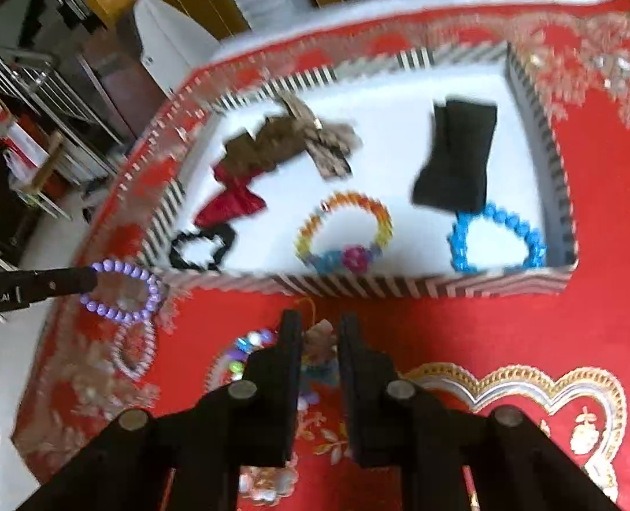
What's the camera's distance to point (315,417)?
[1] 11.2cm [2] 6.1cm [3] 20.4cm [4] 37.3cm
3
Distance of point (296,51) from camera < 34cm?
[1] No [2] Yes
1
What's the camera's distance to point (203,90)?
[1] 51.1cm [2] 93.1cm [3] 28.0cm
1
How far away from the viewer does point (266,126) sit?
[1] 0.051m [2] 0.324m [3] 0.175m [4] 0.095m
2
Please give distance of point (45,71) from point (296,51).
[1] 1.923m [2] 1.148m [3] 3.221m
1
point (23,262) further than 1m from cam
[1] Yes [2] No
1
